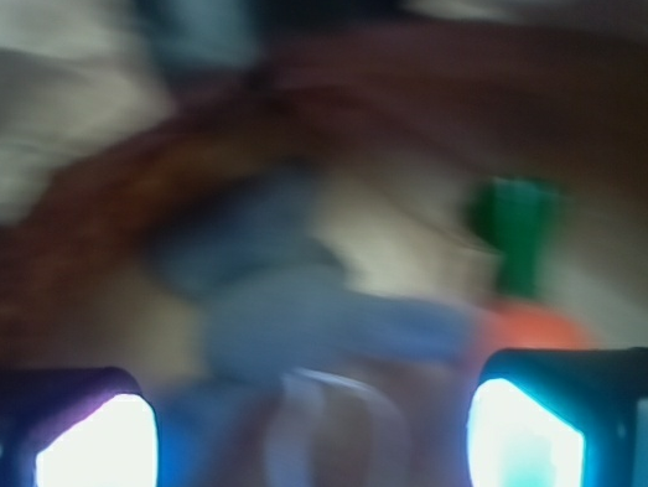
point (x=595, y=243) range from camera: 12.4cm.
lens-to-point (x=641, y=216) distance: 12.0cm.
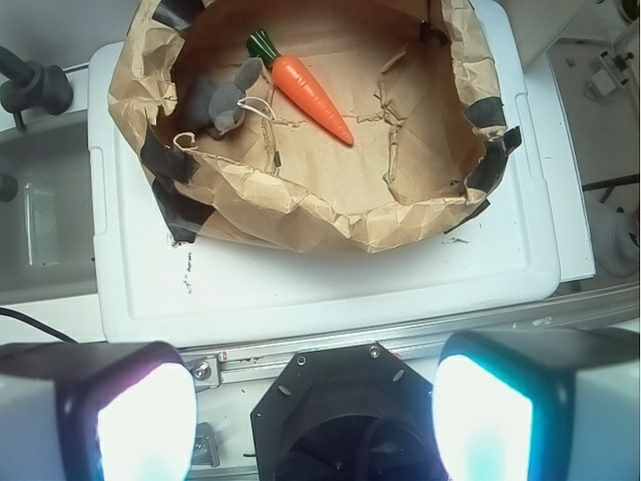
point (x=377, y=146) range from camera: 29.7cm.
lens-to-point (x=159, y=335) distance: 29.1cm.
